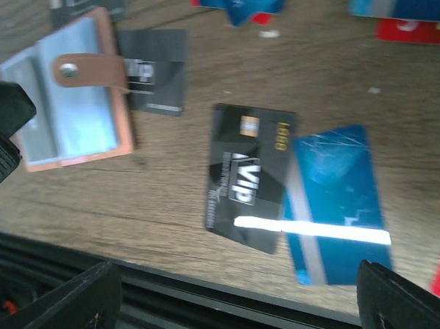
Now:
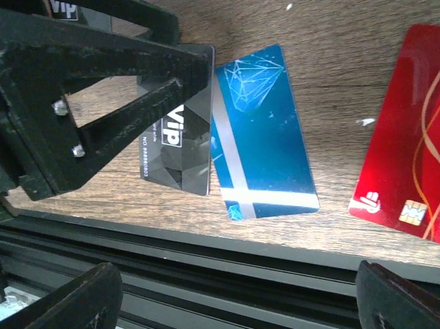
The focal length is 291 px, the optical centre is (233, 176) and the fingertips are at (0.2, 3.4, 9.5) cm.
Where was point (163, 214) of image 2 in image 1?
[224, 270]
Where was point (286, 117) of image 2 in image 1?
[366, 192]
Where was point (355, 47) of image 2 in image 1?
out of view
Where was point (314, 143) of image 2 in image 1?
[395, 219]
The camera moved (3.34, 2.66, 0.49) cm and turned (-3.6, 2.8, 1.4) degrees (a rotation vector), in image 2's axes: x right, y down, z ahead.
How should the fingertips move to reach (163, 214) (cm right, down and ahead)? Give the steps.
In image 1: (224, 270)
Lens distortion: small
Corrected for the turn = (224, 270) rotated by (3.6, -2.8, -1.4) degrees = (212, 251)
Disparity in x = 212 - 163 = 49 px
Pixels from centre = 212 - 233 = -21 px
Depth = (focal length * move right - pixels from centre * move ahead) / disparity = (291 * 3.34 - (-21) * 0.49) / 49 = (971.94 - (-10.29)) / 49 = 982.23 / 49 = 20.0 cm
Right of the camera = (x - centre x) * depth / focal length = (163 - 233) * 20.0 / 291 = -4.8 cm
Down from the camera = (y - centre y) * depth / focal length = (214 - 176) * 20.0 / 291 = 2.6 cm
From the fingertips = (right, down, depth) - fingertips = (-4.8, 2.6, 20.0) - (0.2, 3.4, 9.5) = (-5.0, -0.8, 10.5) cm
Between the fingers? no
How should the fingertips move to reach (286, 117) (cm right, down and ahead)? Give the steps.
In image 1: (366, 192)
Lens distortion: small
Corrected for the turn = (366, 192) rotated by (3.6, -2.8, -1.4) degrees = (349, 171)
Disparity in x = 349 - 286 = 63 px
Pixels from centre = 349 - 233 = 116 px
Depth = (focal length * move right - pixels from centre * move ahead) / disparity = (291 * 3.34 - 116 * 0.49) / 63 = (971.94 - 56.84) / 63 = 915.1 / 63 = 14.5 cm
Right of the camera = (x - centre x) * depth / focal length = (286 - 233) * 14.5 / 291 = 2.6 cm
Down from the camera = (y - centre y) * depth / focal length = (117 - 176) * 14.5 / 291 = -2.9 cm
From the fingertips = (right, down, depth) - fingertips = (2.6, -2.9, 14.5) - (0.2, 3.4, 9.5) = (2.4, -6.3, 5.0) cm
Between the fingers? no
